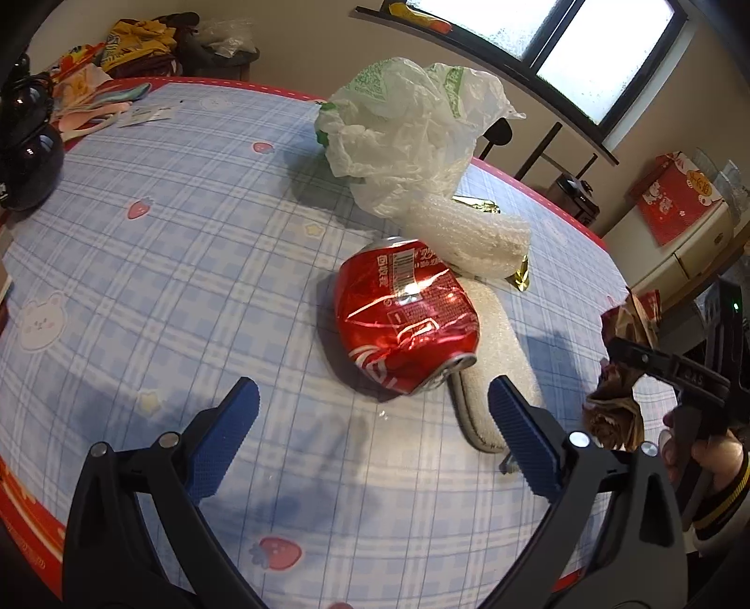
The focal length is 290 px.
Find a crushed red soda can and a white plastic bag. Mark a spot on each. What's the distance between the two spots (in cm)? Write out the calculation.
Crushed red soda can: at (405, 321), depth ≈ 18.3 cm
White plastic bag: at (408, 136), depth ≈ 20.6 cm
Difference across the image ≈ 14.6 cm
Depth difference = 20.6 − 18.3 = 2.3 cm
Straight-line distance = √(difference across the image² + depth difference²) = √(14.6² + 2.3²) = 14.8 cm
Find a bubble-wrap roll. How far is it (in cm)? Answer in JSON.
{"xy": [468, 233], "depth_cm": 22.5}
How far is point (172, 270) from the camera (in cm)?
17.6
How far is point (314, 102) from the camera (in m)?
0.392
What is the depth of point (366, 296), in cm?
18.4
